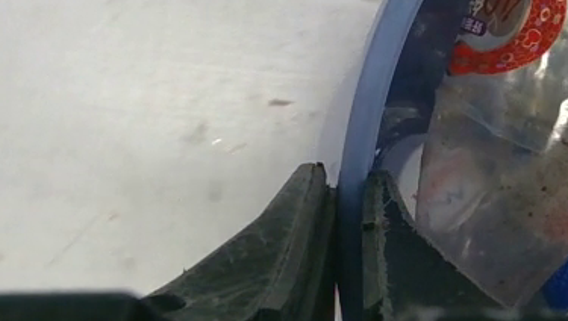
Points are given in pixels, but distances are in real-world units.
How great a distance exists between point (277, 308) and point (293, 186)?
56 millimetres

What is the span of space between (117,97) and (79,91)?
2.3 cm

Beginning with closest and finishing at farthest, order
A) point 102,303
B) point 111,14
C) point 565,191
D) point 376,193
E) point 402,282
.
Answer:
1. point 102,303
2. point 402,282
3. point 376,193
4. point 565,191
5. point 111,14

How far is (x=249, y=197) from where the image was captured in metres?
0.424

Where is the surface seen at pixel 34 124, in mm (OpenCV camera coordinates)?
(-151, -23, 424)

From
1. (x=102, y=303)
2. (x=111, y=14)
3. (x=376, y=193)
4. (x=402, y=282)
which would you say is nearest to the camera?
(x=102, y=303)

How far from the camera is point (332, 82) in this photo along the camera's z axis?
42.1 centimetres

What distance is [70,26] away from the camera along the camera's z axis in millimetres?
421

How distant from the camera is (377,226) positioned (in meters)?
0.105

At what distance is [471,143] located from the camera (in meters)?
0.170

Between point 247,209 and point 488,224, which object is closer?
point 488,224

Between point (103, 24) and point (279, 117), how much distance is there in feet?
0.404

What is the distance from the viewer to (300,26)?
1.377 ft

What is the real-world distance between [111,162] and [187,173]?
46 millimetres

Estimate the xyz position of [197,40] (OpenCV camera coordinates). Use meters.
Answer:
(-0.053, -0.077, 0.421)

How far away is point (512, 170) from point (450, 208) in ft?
0.063

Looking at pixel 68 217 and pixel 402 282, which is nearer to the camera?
pixel 402 282

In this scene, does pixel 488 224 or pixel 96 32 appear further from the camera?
pixel 96 32

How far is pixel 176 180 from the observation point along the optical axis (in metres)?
0.424

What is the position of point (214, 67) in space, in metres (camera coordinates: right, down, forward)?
(-0.043, -0.059, 0.421)

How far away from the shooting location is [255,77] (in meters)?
0.421

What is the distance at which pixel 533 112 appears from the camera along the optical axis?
16.2cm

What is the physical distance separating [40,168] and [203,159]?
98 mm
